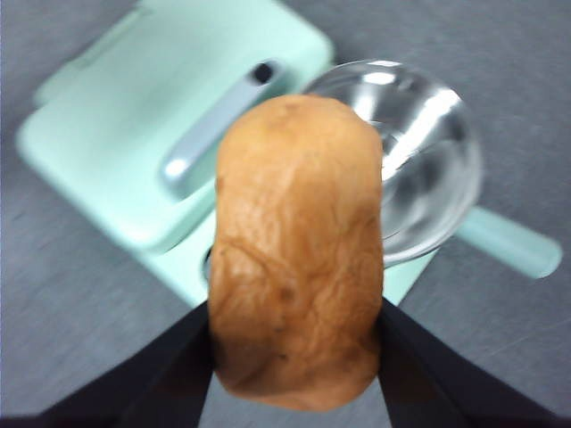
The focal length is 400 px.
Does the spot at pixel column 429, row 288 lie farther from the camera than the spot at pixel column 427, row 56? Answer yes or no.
no
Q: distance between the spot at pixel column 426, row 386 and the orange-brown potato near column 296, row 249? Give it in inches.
approximately 1.5 inches
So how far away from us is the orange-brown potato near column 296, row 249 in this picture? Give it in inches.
approximately 3.7 inches
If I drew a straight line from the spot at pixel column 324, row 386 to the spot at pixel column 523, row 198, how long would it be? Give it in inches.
approximately 16.7 inches
